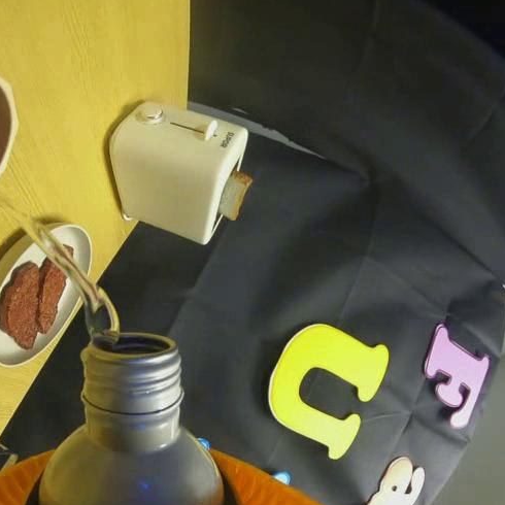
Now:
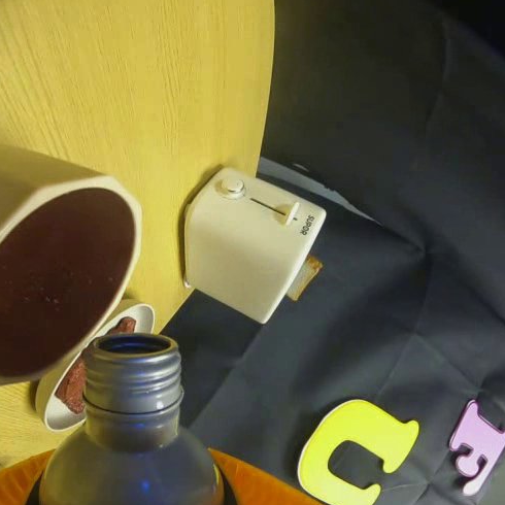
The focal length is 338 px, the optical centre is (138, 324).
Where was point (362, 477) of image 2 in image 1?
[338, 407]
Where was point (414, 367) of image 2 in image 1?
[374, 292]
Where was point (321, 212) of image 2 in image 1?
[242, 130]
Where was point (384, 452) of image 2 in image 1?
[357, 380]
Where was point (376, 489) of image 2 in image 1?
[356, 419]
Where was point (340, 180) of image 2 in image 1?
[277, 119]
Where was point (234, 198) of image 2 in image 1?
[154, 123]
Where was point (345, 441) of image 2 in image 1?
[314, 368]
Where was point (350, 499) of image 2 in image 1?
[331, 431]
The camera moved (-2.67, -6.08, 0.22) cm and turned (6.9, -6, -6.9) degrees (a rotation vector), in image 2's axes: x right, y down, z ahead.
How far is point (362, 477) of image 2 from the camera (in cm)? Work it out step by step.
In image 1: (338, 407)
Lens distortion: too large to triangulate
Depth by eye: about 58.0 cm
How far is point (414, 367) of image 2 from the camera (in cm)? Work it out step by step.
In image 1: (374, 292)
Lens distortion: too large to triangulate
Depth by eye: about 65.2 cm
